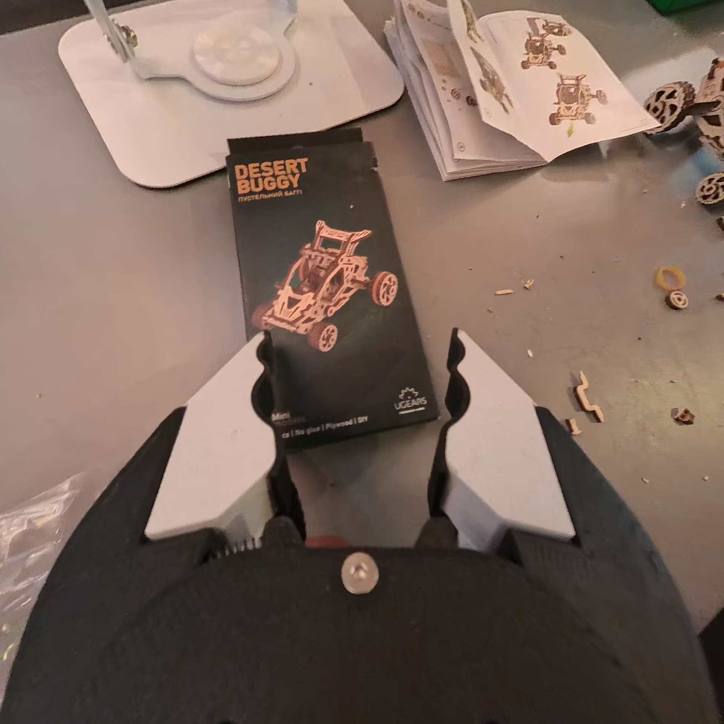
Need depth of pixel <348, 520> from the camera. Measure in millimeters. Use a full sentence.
The z-distance from the camera to pixel <348, 520> is 164 millimetres.

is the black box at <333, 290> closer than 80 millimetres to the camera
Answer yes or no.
No

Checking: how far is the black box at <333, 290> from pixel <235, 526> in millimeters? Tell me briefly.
Straight-line distance, the black box at <333, 290> to pixel <235, 526>: 129 millimetres.

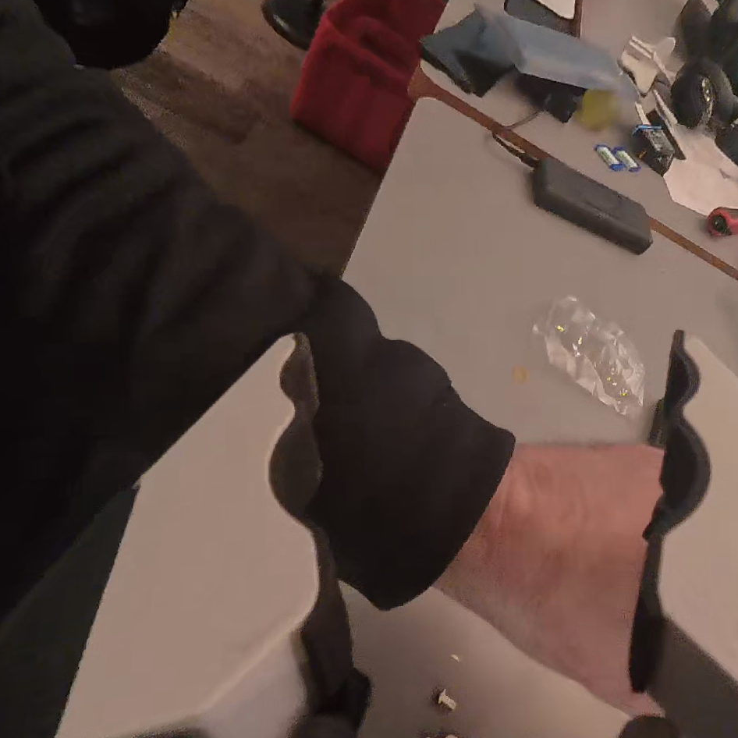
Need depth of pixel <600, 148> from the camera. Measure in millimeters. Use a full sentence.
The z-distance from the camera to pixel <600, 148> is 678 millimetres.

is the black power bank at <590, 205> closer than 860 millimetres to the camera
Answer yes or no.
Yes

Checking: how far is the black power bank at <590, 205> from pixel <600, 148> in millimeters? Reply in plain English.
Straight-line distance, the black power bank at <590, 205> to pixel <600, 148>: 150 millimetres.

